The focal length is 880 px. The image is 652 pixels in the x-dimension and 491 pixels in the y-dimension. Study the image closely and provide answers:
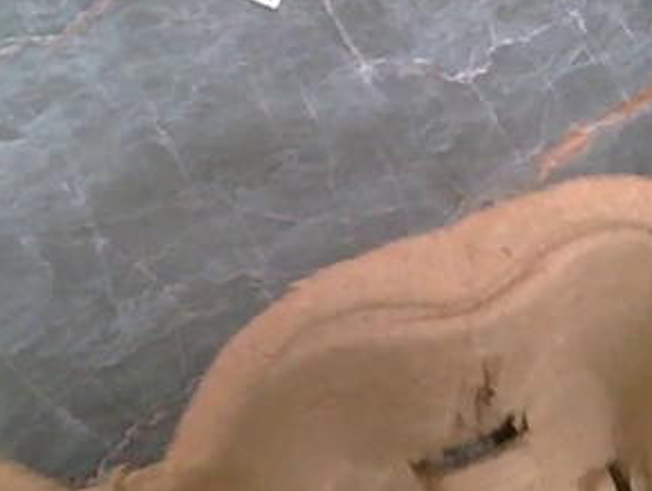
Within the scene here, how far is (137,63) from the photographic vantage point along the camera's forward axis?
19.8cm

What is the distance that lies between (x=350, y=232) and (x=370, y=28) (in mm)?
52

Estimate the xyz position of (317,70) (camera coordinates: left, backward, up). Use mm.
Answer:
(2, -208, 41)

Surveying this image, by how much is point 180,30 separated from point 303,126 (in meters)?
0.035

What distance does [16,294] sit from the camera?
7.12 inches

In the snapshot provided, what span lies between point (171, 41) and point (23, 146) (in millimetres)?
40

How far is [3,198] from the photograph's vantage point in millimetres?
185

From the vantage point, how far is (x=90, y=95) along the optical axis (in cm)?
19.4

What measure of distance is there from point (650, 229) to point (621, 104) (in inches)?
4.48

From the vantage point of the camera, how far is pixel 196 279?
190mm

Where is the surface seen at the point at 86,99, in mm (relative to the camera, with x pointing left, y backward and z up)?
(51, -193, 31)

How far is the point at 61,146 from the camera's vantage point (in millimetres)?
190

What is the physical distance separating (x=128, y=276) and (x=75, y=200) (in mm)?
19

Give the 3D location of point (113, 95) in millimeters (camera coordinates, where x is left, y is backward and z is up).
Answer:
(46, -195, 32)

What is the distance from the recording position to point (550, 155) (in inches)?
8.62

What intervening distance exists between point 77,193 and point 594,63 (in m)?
0.134

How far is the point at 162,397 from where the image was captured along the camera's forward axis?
0.183 meters

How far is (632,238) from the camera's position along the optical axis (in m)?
0.125
